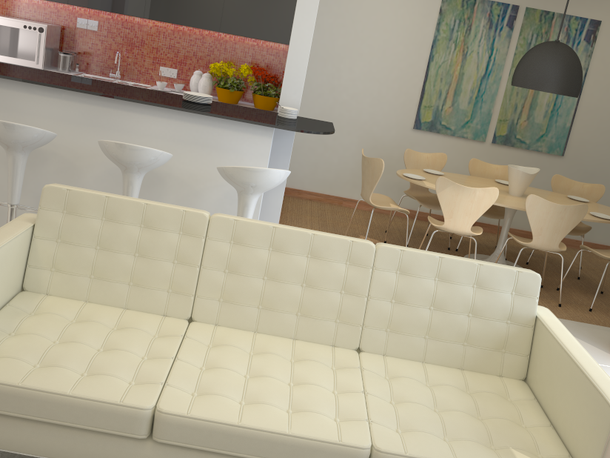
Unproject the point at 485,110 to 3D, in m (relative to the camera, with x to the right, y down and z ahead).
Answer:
(2.01, -1.33, 7.32)

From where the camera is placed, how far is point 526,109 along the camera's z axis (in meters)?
7.32

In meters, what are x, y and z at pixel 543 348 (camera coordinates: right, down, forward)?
(1.05, 0.53, 2.96)

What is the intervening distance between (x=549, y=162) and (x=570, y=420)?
17.7ft

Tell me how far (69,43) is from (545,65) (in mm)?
4977

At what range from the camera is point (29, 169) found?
14.4ft

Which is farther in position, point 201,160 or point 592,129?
point 592,129

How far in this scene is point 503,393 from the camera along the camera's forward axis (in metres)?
2.96

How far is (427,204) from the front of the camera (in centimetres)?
648

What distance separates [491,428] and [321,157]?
5142 millimetres

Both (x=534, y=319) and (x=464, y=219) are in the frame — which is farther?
(x=464, y=219)

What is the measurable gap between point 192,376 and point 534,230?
148 inches

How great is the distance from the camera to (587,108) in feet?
24.1

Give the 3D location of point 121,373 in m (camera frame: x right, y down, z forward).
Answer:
(-0.70, 0.55, 2.51)

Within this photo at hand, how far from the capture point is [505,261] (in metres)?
6.42

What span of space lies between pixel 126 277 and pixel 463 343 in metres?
1.58

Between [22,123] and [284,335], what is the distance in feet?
8.21

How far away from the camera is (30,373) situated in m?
2.39

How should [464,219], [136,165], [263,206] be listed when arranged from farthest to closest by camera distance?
[464,219], [263,206], [136,165]

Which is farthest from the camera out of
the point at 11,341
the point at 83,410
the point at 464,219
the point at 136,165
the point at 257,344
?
the point at 464,219

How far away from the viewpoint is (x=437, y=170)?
6.84 metres

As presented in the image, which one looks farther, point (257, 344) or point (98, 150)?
point (98, 150)

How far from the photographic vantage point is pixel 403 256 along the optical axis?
3.06 m
